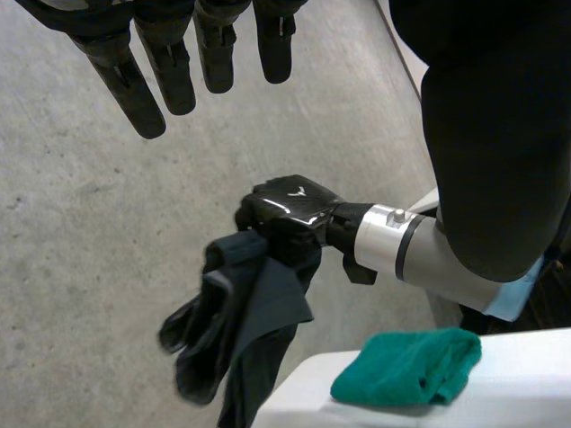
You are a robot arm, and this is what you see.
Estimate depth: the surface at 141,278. around 68.3 cm
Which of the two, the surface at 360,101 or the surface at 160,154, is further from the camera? the surface at 360,101
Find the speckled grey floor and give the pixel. 79,233
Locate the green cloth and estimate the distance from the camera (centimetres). 406,367, 55.5 cm
